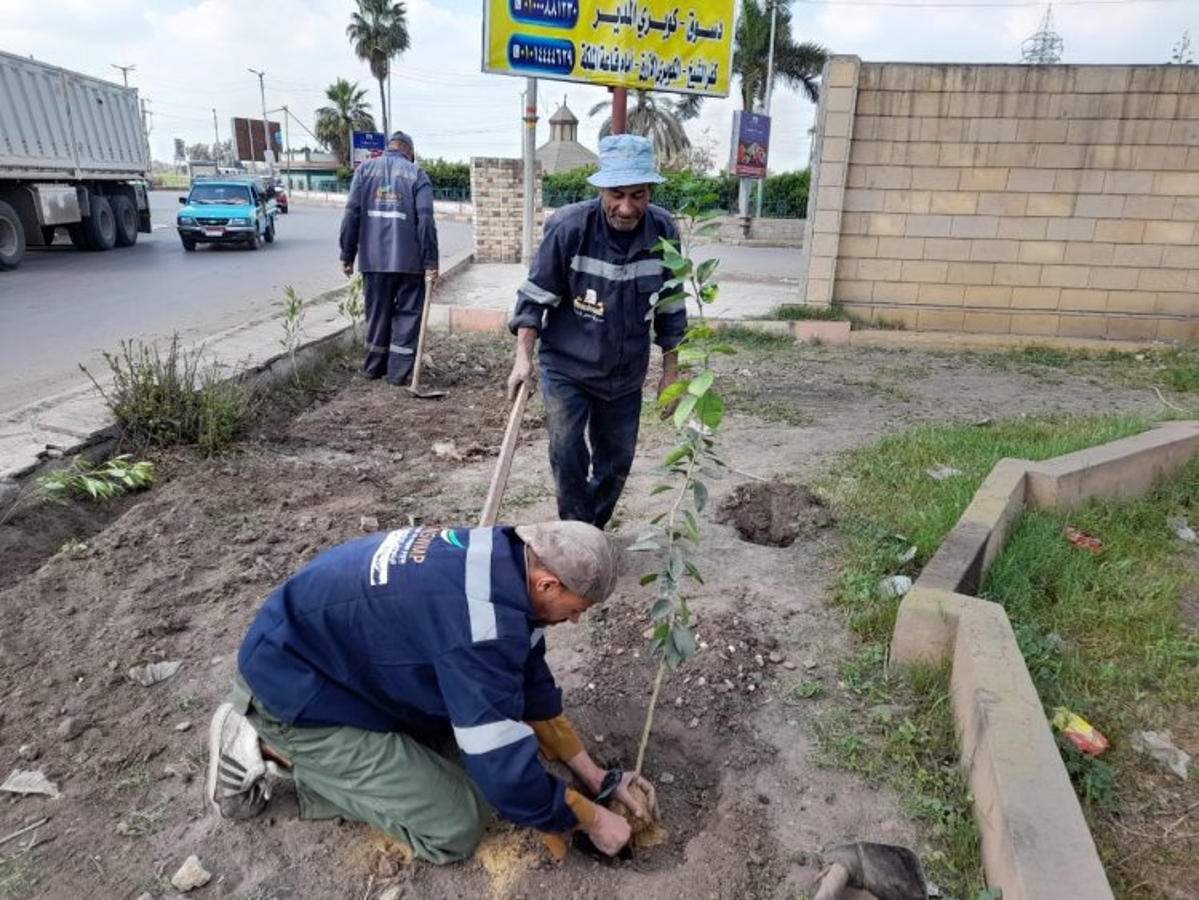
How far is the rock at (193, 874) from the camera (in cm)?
197.1
